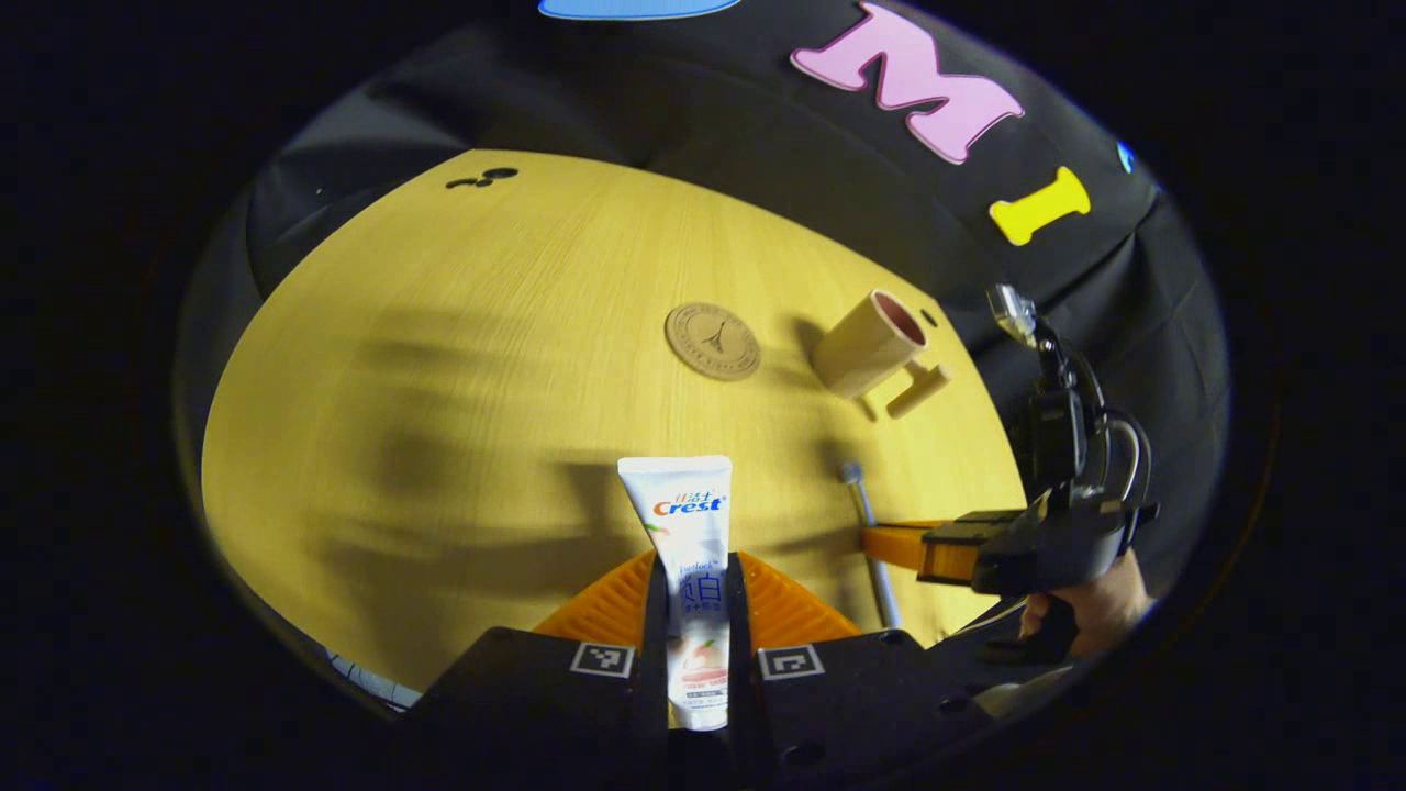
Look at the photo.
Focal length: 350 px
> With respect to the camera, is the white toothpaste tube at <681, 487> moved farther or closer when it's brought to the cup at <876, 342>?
farther
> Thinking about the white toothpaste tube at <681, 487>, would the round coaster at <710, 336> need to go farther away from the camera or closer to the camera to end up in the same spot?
closer
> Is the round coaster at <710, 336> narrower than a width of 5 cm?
No.
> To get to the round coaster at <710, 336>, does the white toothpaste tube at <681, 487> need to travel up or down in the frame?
up
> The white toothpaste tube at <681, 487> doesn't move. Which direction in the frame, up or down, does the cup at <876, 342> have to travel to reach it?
down
